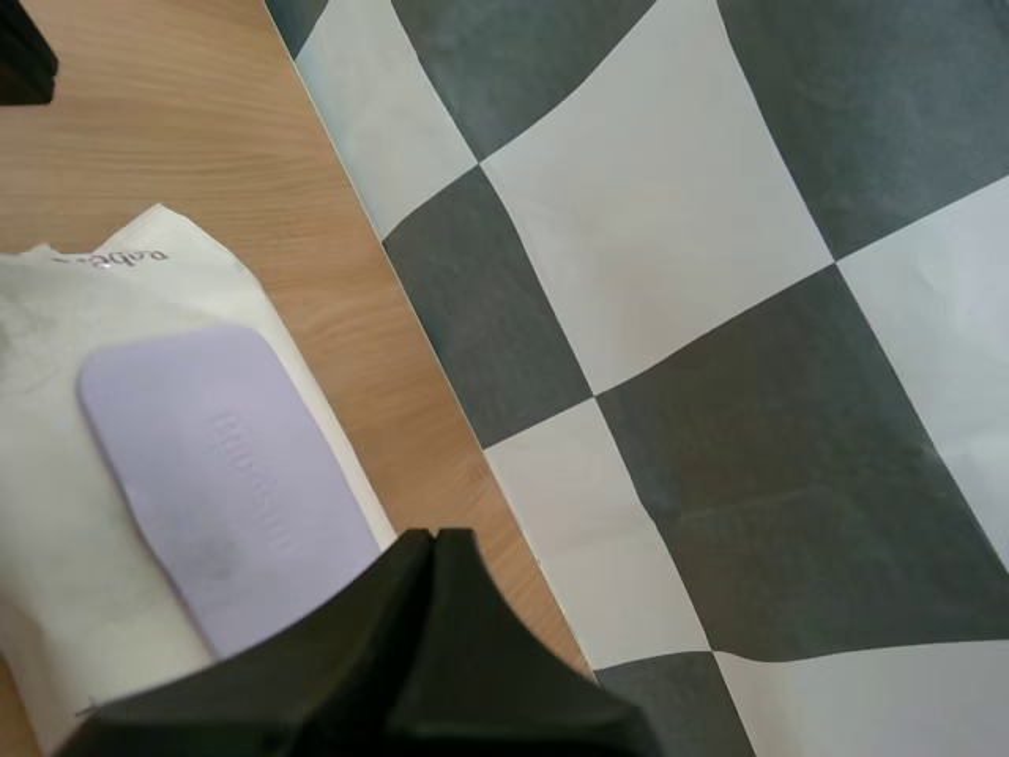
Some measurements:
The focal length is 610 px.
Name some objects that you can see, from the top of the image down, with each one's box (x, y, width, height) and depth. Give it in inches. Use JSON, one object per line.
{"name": "black and white checkered sheet", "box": [270, 0, 739, 757], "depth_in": 11.0}
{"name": "white paper wrapper", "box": [0, 207, 394, 545], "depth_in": 6.3}
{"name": "purple soap bar", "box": [79, 326, 301, 330], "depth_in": 7.5}

